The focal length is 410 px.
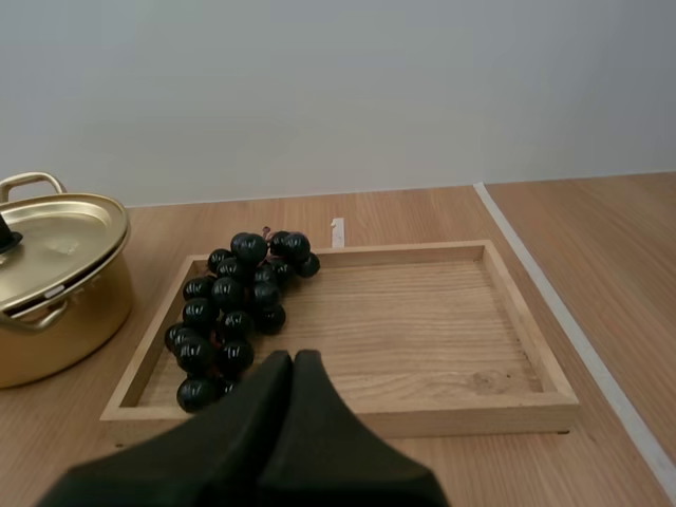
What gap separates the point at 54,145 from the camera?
45.1 centimetres

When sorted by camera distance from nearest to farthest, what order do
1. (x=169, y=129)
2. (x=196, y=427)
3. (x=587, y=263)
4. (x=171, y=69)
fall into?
(x=196, y=427)
(x=587, y=263)
(x=171, y=69)
(x=169, y=129)

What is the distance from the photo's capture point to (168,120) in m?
0.43

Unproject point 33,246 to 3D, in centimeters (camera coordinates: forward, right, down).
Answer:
(28.9, -21.9, -0.8)

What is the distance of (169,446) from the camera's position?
6.0 cm

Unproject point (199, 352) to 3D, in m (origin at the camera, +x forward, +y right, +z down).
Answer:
(0.224, -0.078, 0.052)

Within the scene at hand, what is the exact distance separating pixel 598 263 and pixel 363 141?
0.843 ft

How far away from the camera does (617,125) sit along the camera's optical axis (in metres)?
0.44

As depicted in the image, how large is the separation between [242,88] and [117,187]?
19.8 centimetres

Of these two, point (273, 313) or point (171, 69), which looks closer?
point (273, 313)

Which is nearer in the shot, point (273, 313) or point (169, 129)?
point (273, 313)

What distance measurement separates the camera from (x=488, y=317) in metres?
0.29

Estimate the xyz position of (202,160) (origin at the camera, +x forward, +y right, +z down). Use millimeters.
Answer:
(463, -157, -111)

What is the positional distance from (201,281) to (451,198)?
0.970 ft

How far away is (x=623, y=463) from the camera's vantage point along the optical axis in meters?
0.21

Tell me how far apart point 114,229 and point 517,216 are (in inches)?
14.44

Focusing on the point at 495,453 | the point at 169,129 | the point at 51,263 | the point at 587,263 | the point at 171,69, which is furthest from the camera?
the point at 169,129

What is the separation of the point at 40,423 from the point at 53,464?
0.120ft

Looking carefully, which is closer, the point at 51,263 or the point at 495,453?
the point at 495,453

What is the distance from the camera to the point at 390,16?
14.86 inches

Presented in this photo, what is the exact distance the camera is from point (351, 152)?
45.8 centimetres

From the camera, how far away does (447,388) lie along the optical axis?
9.68 inches

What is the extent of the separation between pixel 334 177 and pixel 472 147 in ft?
0.52
